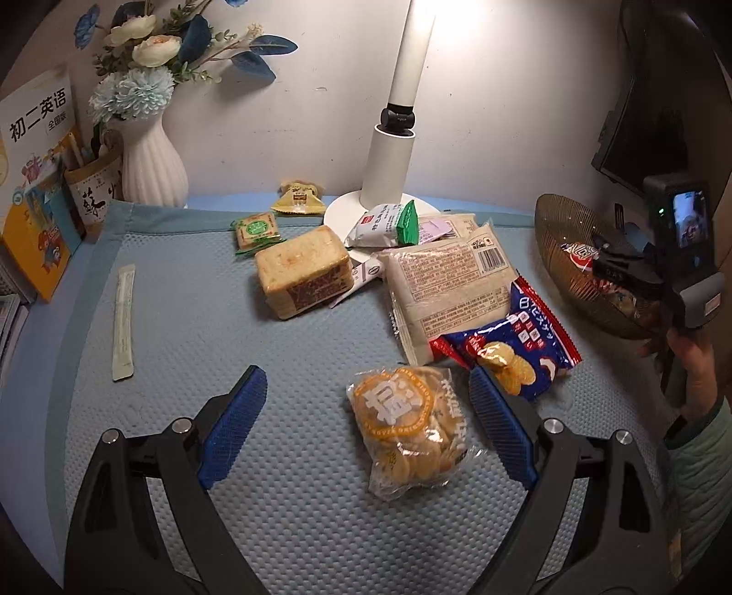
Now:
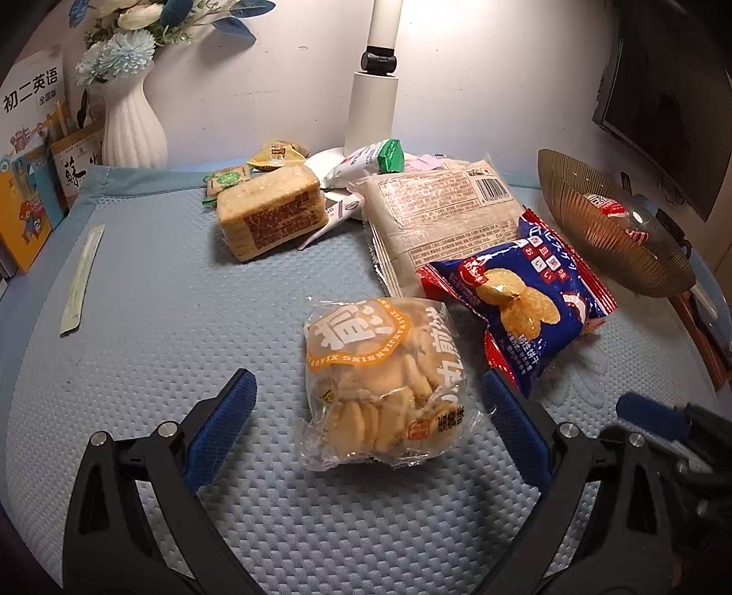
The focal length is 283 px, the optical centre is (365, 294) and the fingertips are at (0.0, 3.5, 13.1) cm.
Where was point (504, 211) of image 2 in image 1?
[499, 280]
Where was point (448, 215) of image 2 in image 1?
[453, 287]
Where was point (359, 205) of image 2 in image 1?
[380, 270]
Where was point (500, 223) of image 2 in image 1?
[494, 290]
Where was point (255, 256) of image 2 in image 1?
[294, 315]
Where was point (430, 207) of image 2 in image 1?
[439, 280]
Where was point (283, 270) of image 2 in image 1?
[319, 328]
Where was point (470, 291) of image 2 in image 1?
[472, 360]
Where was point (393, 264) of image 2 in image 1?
[408, 328]
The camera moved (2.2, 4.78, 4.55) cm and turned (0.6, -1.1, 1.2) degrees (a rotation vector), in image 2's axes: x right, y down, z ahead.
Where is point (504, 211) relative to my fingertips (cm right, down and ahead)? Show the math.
Match in image 1: (499, 280)
Lens distortion: too large to triangulate
Estimated depth: about 18.4 cm
Right of the camera: about 10.3 cm
Down from the camera: about -6.1 cm
Offset = (right, down, depth) - fingertips = (10.3, -6.1, 18.4) - (0.0, 3.5, 13.1) = (10.3, -9.6, 5.3) cm
Is that point where the fingertips would close? no
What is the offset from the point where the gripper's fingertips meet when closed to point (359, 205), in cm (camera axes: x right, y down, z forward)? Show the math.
Match in image 1: (380, 270)
Lens distortion: small
Corrected for the turn = (380, 270) rotated by (-0.6, 1.1, -1.2) degrees = (385, 273)
Parallax in y = 273 - 205 = 68 px
Pixels from centre = 273 - 294 = -21 px
Depth = (focal length * move down - pixels from centre * move ahead) / parallax = (283 * 4.78 - (-21) * 4.55) / 68 = (1352.74 - (-95.55)) / 68 = 1448.29 / 68 = 21.3 cm
Right of the camera: about -0.4 cm
Down from the camera: about -7.0 cm
Offset = (right, down, depth) - fingertips = (-0.4, -7.0, 21.3) - (0.0, 3.5, 13.1) = (-0.4, -10.5, 8.2) cm
Is that point where the fingertips would close? no
